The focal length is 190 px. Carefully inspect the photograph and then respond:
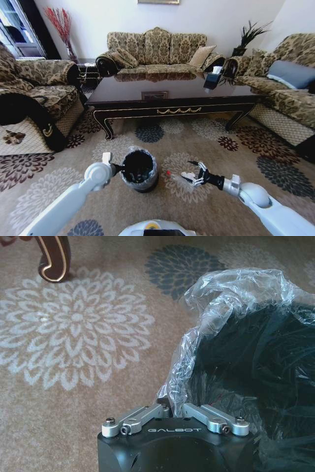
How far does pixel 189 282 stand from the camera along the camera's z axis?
738 millimetres

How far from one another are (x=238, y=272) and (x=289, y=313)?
63 millimetres

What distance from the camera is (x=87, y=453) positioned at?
15.88 inches

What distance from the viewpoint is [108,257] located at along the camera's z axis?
72.4 centimetres

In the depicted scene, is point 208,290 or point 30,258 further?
point 30,258

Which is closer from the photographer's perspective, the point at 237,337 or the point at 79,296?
the point at 237,337

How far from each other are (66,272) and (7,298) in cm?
18.3

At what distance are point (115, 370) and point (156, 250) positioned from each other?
568 millimetres

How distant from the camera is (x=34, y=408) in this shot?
16.77 inches

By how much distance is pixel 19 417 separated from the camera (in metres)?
0.412

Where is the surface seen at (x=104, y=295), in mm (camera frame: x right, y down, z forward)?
(-177, -199, 627)

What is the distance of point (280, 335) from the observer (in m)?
0.211

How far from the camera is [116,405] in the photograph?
1.520 ft

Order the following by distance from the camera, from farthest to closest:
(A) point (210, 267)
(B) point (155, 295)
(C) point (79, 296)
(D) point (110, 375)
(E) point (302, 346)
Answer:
(A) point (210, 267) > (B) point (155, 295) > (C) point (79, 296) > (D) point (110, 375) > (E) point (302, 346)

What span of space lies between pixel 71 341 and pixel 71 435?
0.243m

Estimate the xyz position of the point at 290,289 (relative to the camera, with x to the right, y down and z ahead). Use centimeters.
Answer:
(12.3, -6.3, 18.0)

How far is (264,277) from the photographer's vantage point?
180mm

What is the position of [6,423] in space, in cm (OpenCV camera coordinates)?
(-31.9, 14.0, 40.3)

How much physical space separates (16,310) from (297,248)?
4.377 ft

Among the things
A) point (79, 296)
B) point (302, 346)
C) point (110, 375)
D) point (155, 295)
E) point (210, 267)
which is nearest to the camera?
point (302, 346)

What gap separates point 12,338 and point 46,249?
25.5 cm

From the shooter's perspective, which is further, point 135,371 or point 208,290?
point 135,371

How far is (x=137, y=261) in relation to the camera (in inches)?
29.24
